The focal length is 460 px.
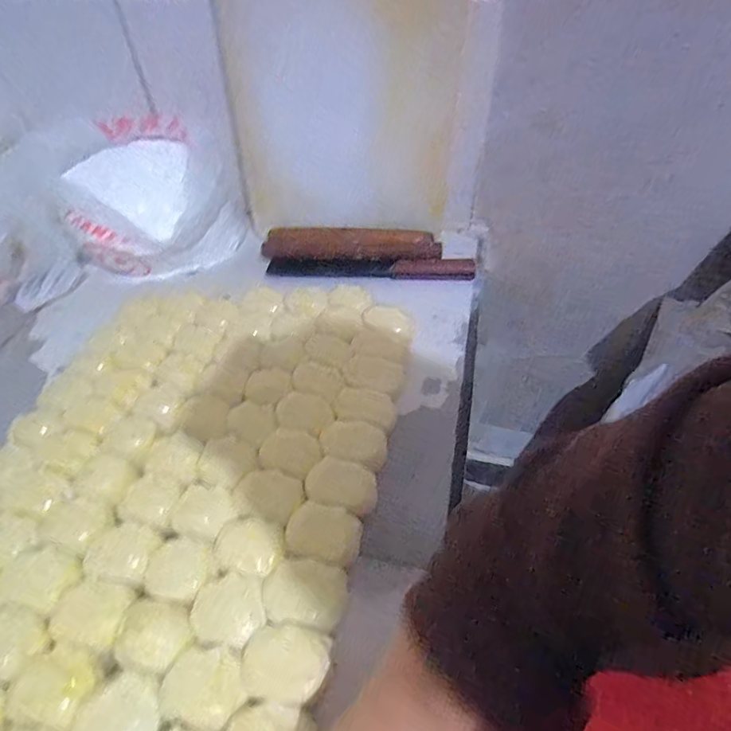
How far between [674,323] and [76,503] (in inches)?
33.97

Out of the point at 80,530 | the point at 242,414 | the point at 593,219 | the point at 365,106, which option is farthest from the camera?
the point at 593,219

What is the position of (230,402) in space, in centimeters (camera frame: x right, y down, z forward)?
(-14.4, 3.9, 48.9)

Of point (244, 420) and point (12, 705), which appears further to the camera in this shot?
point (244, 420)

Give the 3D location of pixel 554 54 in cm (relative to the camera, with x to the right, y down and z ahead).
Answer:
(24.4, -40.0, 59.0)

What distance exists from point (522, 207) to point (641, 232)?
190 mm

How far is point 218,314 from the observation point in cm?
58.3

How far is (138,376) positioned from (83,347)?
0.105 metres

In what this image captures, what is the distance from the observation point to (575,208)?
69.2 cm

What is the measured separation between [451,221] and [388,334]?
287 mm

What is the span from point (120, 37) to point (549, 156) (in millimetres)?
618

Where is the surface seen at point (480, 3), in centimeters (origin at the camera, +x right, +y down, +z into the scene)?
(13.5, -42.5, 53.8)

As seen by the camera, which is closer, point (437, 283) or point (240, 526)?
point (240, 526)

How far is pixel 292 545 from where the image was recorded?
1.273 feet

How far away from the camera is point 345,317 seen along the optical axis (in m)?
0.560

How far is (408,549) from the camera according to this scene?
1.353 feet

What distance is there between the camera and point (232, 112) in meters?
0.669

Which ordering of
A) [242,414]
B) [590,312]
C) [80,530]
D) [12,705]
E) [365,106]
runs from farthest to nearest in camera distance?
[590,312], [365,106], [242,414], [80,530], [12,705]

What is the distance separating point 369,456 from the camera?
43.9 cm

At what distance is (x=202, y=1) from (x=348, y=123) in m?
0.226

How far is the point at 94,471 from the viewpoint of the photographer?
43.2cm

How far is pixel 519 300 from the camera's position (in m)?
0.846
